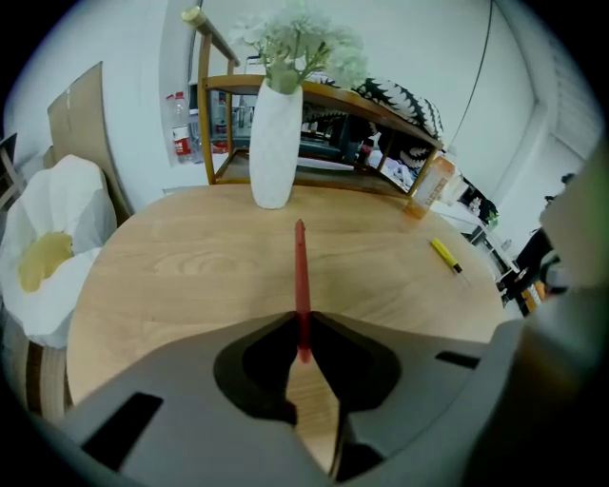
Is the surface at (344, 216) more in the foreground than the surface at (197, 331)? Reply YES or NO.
NO
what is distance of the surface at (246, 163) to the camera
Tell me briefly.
Roughly 0.418m.
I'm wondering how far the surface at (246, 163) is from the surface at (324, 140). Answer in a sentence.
It's about 0.940m.
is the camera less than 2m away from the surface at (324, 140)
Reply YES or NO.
YES
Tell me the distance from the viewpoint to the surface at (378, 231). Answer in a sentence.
It's about 0.269m away.
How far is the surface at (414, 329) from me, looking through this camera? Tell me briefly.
About 0.143m.
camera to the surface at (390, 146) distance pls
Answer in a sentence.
Its depth is about 0.534m.
